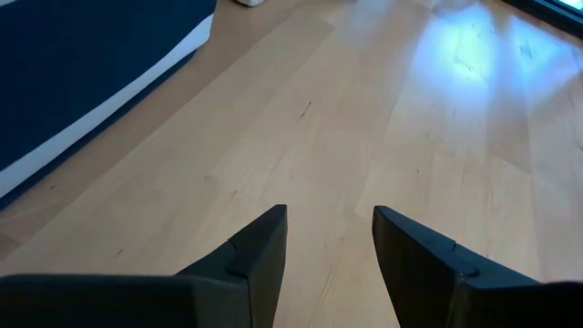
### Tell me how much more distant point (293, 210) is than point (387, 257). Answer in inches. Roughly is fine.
The camera's distance to point (293, 210) is greater than its distance to point (387, 257) by 4 inches.

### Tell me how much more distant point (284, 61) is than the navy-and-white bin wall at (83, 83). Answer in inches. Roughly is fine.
The camera's distance to point (284, 61) is greater than its distance to the navy-and-white bin wall at (83, 83) by 5 inches.

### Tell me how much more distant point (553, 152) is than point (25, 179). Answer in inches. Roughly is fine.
The camera's distance to point (553, 152) is greater than its distance to point (25, 179) by 6 inches.

